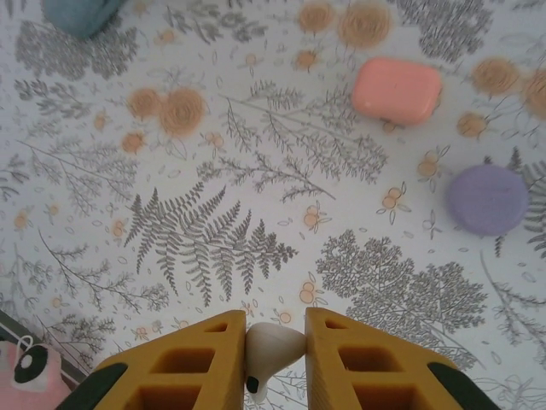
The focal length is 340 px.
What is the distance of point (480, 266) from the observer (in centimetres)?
23.6

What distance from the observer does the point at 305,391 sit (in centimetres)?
25.7

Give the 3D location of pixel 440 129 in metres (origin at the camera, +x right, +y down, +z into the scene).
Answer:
(0.125, -0.056, 0.251)

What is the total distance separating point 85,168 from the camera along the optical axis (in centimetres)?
32.7

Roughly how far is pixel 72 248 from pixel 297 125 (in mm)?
243

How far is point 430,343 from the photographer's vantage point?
0.240 metres

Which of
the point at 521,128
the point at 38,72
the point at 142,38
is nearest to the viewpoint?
the point at 521,128

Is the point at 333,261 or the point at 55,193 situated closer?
the point at 333,261

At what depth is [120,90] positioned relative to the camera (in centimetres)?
32.6

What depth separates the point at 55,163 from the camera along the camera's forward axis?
1.106 ft

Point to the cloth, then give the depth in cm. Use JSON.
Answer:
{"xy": [213, 231], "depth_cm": 28.8}

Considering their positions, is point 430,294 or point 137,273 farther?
point 137,273

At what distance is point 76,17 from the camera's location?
313 millimetres

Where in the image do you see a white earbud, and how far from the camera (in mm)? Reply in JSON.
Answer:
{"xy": [271, 348], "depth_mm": 89}

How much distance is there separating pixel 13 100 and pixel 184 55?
8.08 inches

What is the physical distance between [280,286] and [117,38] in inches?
11.42

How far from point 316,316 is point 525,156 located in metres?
0.234

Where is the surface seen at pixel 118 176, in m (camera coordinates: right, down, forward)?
(-0.148, -0.026, 0.317)

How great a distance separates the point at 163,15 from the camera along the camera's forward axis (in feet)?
1.057
